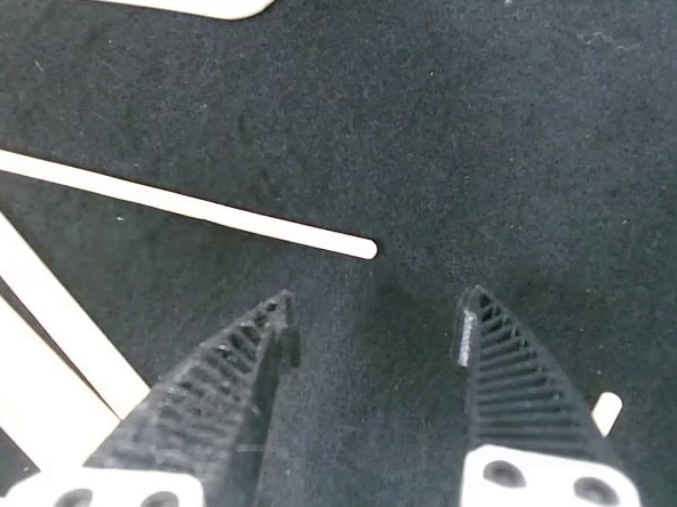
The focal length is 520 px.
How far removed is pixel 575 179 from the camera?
15.8 cm

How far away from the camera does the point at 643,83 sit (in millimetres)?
160

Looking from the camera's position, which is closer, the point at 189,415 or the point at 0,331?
the point at 189,415

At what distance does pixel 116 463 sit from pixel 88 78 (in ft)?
0.42

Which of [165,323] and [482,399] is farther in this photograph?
[165,323]

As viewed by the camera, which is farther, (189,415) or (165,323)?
(165,323)

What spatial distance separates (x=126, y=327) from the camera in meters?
0.16

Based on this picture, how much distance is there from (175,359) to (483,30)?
5.45 inches

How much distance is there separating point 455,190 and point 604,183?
1.76 inches

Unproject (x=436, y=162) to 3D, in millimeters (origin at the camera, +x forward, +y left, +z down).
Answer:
(159, -30, -28)

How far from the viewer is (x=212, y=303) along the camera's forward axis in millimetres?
156

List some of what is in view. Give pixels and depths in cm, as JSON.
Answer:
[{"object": "round-ended stick", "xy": [209, 209], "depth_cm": 15.9}]

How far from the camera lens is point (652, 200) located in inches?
6.17

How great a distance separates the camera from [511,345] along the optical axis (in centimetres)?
10.8

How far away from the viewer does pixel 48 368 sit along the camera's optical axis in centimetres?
15.5

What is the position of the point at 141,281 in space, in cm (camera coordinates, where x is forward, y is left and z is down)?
(15.7, 5.9, 0.8)

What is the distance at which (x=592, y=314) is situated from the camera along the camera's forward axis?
0.15 meters

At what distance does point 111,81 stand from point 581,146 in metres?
0.15
